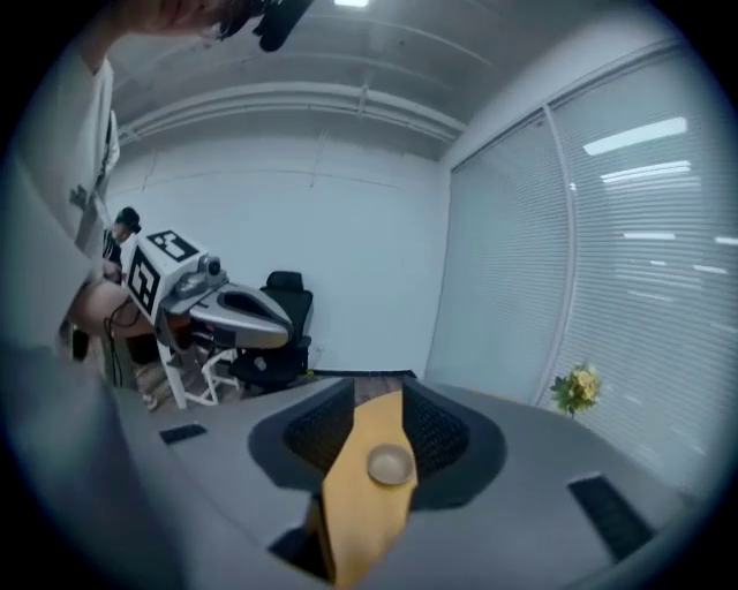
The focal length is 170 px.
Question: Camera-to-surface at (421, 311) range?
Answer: Roughly 1.77 m.

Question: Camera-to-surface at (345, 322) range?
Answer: Roughly 1.69 m.

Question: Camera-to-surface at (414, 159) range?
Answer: Roughly 1.63 m.

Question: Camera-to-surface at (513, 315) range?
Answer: Roughly 0.86 m.

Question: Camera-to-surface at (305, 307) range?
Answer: Roughly 1.49 m.

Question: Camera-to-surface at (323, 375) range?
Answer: Roughly 1.76 m.

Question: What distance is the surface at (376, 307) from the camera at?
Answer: Roughly 1.71 m.

